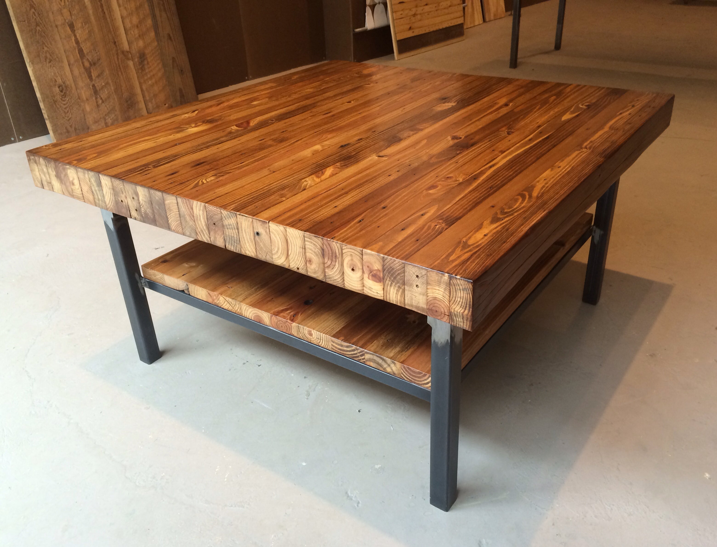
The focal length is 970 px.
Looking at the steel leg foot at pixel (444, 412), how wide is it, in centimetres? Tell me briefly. 5 centimetres wide.
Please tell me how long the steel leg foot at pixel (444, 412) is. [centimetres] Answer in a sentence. It's about 35 centimetres long.
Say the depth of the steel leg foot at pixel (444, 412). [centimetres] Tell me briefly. About 181 centimetres from the camera.
